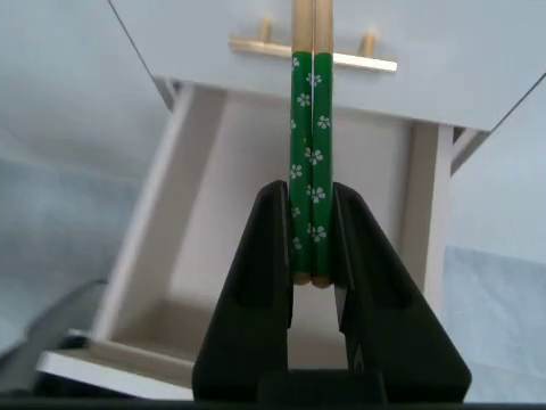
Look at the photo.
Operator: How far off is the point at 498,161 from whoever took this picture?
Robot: About 41.4 centimetres.
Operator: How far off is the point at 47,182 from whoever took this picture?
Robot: About 95.4 centimetres.
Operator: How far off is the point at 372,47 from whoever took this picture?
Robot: About 29.0 centimetres.
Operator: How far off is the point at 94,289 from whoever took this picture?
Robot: About 87.1 centimetres.
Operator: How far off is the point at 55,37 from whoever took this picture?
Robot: About 34.9 centimetres.
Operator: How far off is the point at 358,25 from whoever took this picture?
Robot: About 27.4 centimetres.
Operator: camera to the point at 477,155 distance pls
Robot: About 41.0 centimetres.
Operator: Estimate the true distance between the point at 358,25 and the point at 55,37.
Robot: About 27.9 centimetres.
